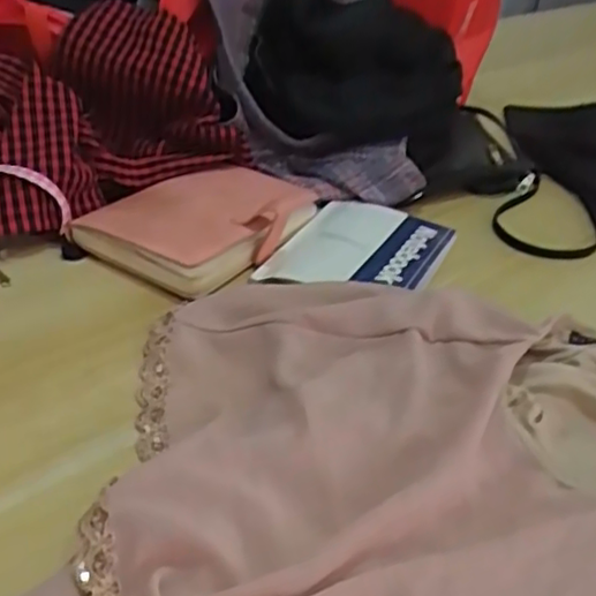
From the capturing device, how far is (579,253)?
0.770m

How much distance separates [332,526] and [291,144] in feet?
1.674

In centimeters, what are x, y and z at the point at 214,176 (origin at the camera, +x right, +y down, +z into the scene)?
(-8.4, -12.3, 73.8)

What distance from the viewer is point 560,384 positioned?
0.547 meters

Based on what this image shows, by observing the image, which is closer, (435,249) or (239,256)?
(239,256)

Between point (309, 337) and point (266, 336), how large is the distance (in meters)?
0.032

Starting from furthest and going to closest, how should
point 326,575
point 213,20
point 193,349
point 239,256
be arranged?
point 213,20 > point 239,256 > point 193,349 > point 326,575

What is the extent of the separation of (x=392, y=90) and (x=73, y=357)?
0.457 metres

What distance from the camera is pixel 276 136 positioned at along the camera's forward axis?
79.9 cm

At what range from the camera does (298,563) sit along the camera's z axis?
36.2 centimetres

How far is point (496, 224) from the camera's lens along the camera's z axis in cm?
79.4

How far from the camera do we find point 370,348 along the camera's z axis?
0.544 m

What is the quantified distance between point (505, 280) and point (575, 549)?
33.5cm

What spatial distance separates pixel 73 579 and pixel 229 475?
0.326 feet

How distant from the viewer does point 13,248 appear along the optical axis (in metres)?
0.622

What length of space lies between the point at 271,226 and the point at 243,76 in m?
0.235

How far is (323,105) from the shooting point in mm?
792

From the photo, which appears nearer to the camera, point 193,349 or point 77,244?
point 193,349

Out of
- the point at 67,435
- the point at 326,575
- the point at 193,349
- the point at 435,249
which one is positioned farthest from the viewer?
the point at 435,249

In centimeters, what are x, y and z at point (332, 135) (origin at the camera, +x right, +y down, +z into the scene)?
(3.8, -17.9, 80.5)

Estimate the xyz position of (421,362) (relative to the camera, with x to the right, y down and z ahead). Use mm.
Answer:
(88, 46, 519)

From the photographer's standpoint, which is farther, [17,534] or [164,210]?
[164,210]

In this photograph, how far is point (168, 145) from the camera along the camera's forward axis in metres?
0.753
